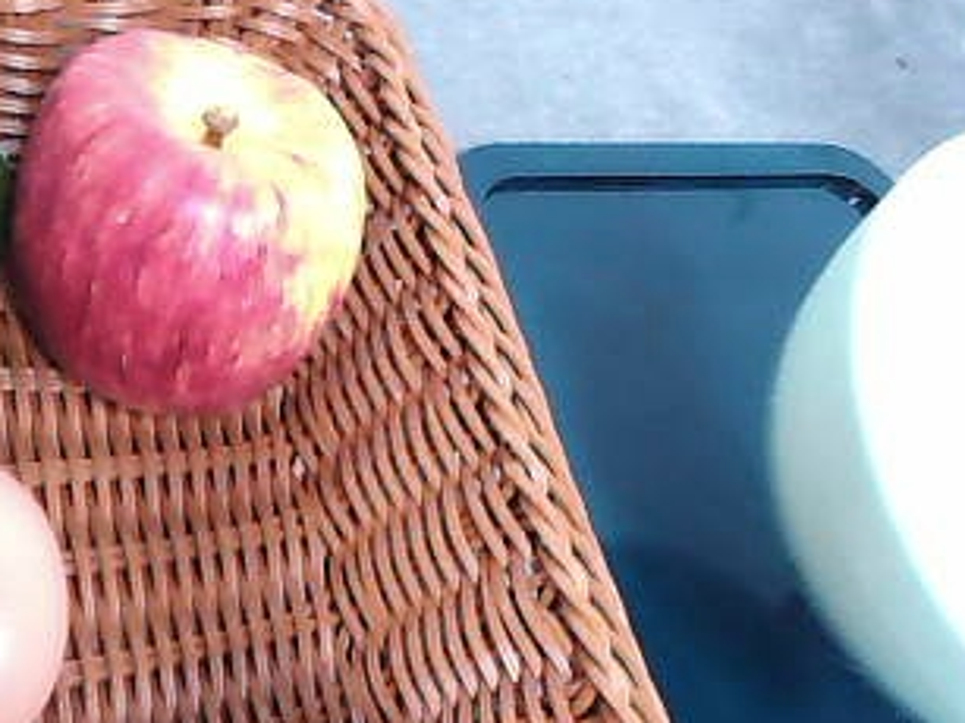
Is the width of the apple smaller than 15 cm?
yes
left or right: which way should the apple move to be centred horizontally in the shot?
right
